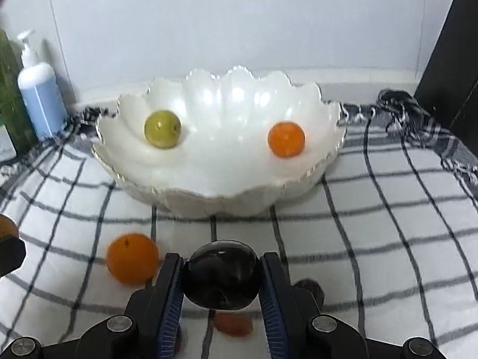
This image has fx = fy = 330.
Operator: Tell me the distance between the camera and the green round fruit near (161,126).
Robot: about 40.4 cm
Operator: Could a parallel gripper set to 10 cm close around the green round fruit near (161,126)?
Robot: yes
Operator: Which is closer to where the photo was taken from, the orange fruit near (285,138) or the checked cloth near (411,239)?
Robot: the checked cloth
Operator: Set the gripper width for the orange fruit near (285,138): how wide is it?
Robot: about 4.4 cm
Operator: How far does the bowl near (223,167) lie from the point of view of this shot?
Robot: about 39.1 cm
